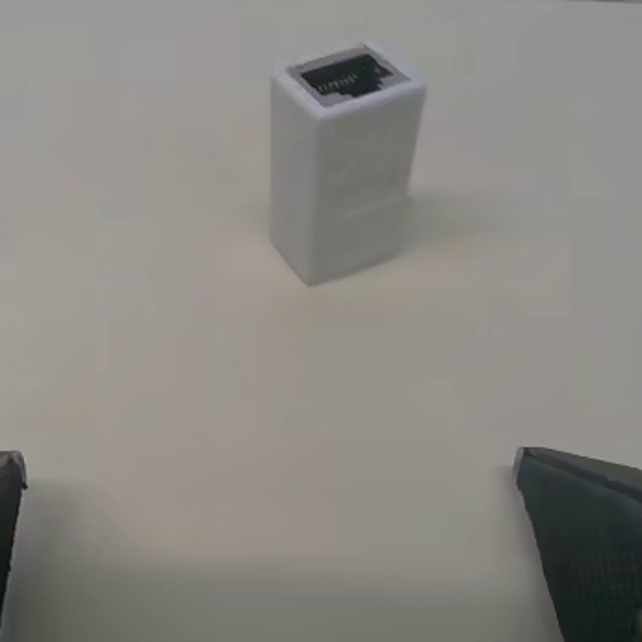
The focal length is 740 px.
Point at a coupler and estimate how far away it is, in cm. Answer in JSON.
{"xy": [346, 166], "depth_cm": 11.5}
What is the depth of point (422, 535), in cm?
10.2
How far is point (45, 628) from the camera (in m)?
0.10
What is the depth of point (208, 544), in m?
0.10
